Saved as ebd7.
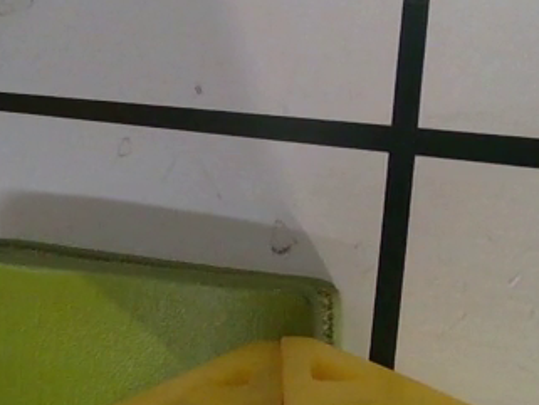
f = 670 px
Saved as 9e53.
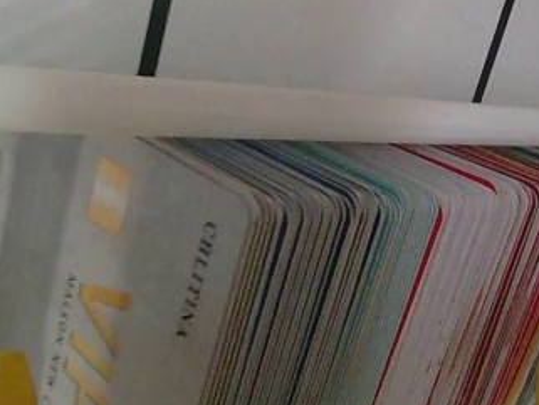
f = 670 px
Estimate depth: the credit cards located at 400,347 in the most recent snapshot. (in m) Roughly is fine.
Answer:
0.11 m.
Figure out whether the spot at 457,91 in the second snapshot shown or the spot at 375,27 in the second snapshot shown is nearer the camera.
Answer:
The spot at 375,27 in the second snapshot shown.
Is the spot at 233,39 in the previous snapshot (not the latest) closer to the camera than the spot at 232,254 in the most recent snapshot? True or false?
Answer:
False.
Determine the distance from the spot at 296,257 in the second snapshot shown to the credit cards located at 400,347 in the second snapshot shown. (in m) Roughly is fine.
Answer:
0.03 m.
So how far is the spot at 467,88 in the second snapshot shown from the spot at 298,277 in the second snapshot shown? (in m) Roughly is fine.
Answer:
0.11 m.
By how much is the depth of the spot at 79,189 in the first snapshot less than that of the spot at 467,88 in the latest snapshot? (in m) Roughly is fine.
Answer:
0.05 m.
